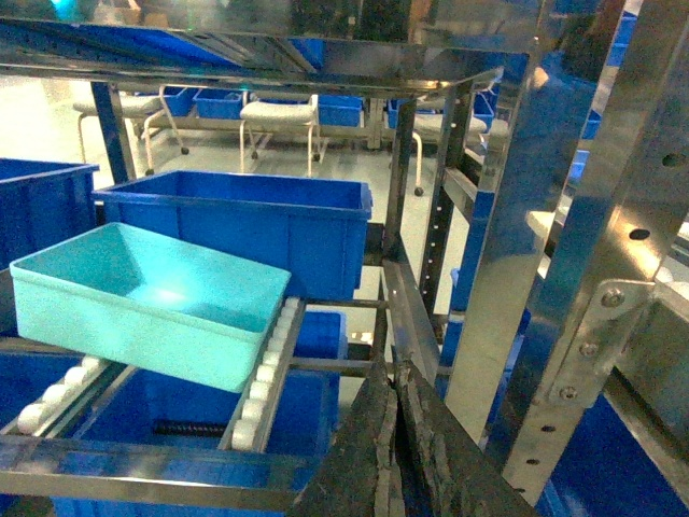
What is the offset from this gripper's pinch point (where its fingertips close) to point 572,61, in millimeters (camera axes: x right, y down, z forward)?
(93, -119, 100)

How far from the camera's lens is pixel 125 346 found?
1.803 feet

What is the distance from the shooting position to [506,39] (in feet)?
0.622

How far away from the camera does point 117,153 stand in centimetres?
104.3

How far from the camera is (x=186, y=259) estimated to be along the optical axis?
2.510ft

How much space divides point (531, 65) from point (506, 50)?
0.016 metres

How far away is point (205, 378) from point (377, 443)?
20.90 inches

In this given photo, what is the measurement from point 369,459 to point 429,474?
0.034ft

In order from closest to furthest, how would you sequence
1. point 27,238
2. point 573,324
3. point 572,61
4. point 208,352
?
point 572,61 → point 573,324 → point 208,352 → point 27,238

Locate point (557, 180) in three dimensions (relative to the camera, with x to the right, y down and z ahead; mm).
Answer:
(123, -52, 261)

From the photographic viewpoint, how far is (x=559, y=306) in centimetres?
30.2

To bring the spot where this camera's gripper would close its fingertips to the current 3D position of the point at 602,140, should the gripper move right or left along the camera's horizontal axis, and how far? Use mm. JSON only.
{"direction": "right", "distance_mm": 137}

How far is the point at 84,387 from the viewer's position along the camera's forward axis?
529 mm

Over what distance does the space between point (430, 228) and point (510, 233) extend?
2.074 feet

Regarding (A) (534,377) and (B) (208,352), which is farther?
(B) (208,352)

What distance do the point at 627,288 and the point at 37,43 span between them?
542 mm

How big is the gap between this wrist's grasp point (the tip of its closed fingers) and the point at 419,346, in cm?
50.3

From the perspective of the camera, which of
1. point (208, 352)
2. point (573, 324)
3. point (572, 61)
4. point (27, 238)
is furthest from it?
point (27, 238)

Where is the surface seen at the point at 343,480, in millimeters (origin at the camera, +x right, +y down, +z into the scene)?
(-1, 32, 64)

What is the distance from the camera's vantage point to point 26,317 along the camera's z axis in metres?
0.559

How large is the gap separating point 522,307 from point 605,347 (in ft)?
0.213

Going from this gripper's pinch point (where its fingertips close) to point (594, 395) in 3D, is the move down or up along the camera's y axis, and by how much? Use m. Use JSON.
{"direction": "down", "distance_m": 0.078}

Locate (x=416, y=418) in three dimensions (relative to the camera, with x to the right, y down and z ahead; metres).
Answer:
(0.011, 0.027, 0.077)

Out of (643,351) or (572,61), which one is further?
(643,351)

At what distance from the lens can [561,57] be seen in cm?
19.6

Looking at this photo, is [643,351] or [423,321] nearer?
[643,351]

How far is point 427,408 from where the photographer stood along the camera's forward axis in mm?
79
